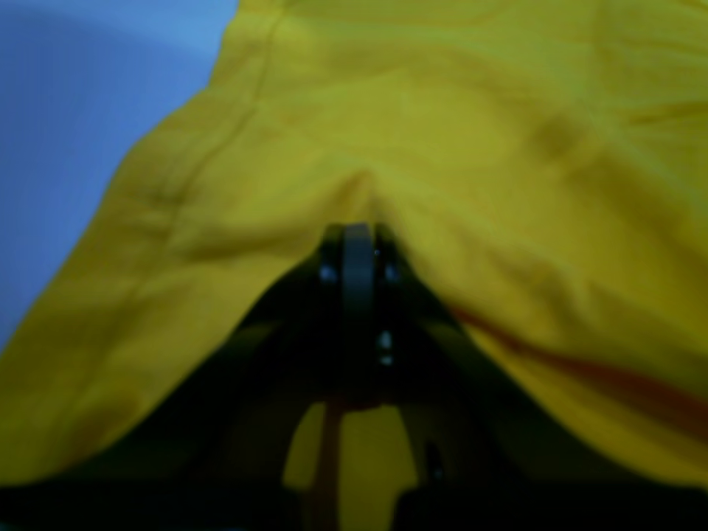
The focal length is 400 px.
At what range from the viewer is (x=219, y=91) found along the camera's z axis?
156 mm

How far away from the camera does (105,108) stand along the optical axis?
15.4cm

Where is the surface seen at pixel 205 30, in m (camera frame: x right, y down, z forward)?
(-0.060, -0.095, 0.162)

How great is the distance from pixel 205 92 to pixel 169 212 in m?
0.052

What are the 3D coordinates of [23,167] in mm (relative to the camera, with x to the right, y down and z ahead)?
(-124, -37, 150)

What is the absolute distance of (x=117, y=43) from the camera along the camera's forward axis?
0.166 metres

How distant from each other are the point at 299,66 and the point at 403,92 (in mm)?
43

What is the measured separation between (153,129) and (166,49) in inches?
1.51

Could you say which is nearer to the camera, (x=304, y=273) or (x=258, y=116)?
(x=304, y=273)

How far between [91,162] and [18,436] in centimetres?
9.3

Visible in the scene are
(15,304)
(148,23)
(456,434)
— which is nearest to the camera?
(456,434)

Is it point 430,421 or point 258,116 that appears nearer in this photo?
point 430,421

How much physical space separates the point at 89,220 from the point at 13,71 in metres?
0.092

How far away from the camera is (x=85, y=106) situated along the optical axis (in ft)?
0.512

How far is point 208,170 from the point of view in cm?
14.4

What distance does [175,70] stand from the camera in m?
0.157

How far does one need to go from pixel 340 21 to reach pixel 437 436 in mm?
161

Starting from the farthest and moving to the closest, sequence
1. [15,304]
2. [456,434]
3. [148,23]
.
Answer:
[148,23] > [15,304] > [456,434]

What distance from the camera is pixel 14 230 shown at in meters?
0.140

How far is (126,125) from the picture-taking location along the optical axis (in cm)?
15.0

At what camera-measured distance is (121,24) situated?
0.557ft

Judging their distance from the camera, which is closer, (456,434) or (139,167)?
(456,434)

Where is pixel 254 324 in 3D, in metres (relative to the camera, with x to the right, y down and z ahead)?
(-0.019, 0.011, 0.076)
